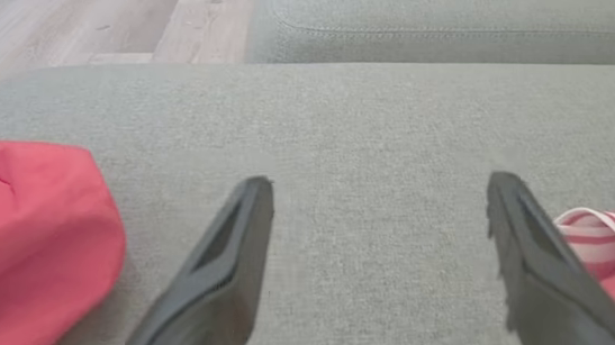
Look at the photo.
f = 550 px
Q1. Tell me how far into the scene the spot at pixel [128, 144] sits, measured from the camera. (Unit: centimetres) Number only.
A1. 36.0

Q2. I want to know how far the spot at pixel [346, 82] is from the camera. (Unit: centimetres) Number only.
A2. 42.4

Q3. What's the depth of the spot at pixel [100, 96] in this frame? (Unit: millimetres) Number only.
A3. 421

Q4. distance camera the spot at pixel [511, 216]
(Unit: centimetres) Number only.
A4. 9.0

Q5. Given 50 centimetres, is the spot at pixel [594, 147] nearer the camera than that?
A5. Yes

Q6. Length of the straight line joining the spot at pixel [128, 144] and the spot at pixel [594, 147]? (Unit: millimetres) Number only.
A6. 295

